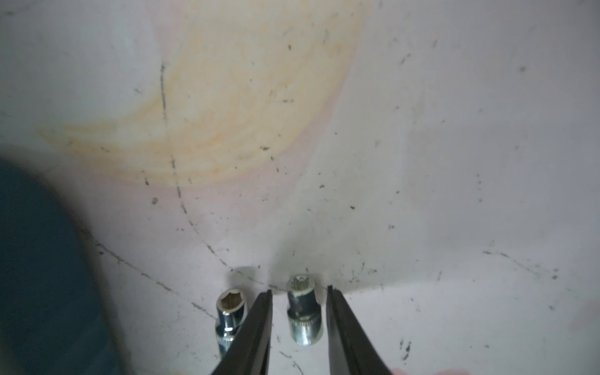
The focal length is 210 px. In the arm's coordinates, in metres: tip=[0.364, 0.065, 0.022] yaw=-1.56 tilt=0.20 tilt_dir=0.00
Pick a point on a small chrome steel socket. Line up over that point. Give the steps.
Small chrome steel socket: pixel (305, 319)
Where the gripper would land: (298, 303)
Error right in the picture ≈ 0.003 m
Error up in the picture ≈ -0.003 m
Picture right, in the arm's axes = (cos(yaw), sin(yaw)) = (cos(-1.56), sin(-1.56)) = (0.011, -1.000)
Picture up, in the arm's axes = (-sin(yaw), cos(yaw)) = (1.000, 0.011)
Move = error right × picture right + error up × picture up = 0.003 × (0.011, -1.000) + (-0.003) × (1.000, 0.011) = (-0.003, -0.003) m
Target = tip + move = (0.364, 0.065) + (-0.003, -0.003) = (0.361, 0.062) m
Length of the move = √((-0.003)² + (-0.003)²) = 0.004 m
Lined up before the move (within 0.02 m)? 0.004 < 0.02, so yes
